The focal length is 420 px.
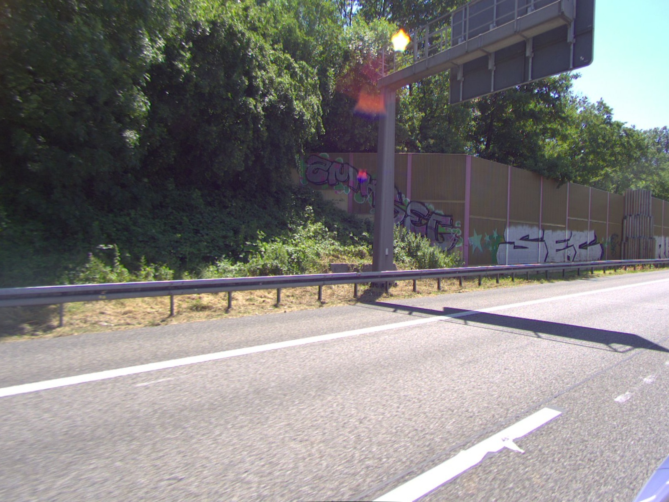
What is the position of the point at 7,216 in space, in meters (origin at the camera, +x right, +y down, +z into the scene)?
(-8.64, -0.87, 11.32)

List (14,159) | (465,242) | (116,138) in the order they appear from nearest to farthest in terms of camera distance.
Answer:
(116,138) < (14,159) < (465,242)

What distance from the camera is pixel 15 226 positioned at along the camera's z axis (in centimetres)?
1040

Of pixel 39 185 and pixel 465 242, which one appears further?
pixel 465 242

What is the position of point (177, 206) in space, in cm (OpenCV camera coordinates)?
(-541, -150, 1451)

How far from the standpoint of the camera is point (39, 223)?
38.6ft

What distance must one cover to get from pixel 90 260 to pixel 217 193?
6353 mm

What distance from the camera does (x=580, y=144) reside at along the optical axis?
44001 millimetres

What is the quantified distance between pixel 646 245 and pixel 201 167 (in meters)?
37.3

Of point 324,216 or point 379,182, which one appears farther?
point 324,216

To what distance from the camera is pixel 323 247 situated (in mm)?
15254

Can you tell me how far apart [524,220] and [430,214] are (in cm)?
728

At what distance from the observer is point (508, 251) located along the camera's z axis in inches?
913

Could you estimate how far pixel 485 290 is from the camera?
14035mm

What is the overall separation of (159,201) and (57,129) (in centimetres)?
356

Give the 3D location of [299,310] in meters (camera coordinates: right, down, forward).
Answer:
(-0.81, 1.32, 9.68)

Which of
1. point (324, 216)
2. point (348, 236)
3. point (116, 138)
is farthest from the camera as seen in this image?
point (324, 216)

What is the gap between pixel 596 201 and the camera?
30919 millimetres

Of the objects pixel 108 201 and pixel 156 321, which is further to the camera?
pixel 108 201

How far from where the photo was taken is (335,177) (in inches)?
842

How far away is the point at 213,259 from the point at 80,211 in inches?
148

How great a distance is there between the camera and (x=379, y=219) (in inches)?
574

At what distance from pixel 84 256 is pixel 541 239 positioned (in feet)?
80.2
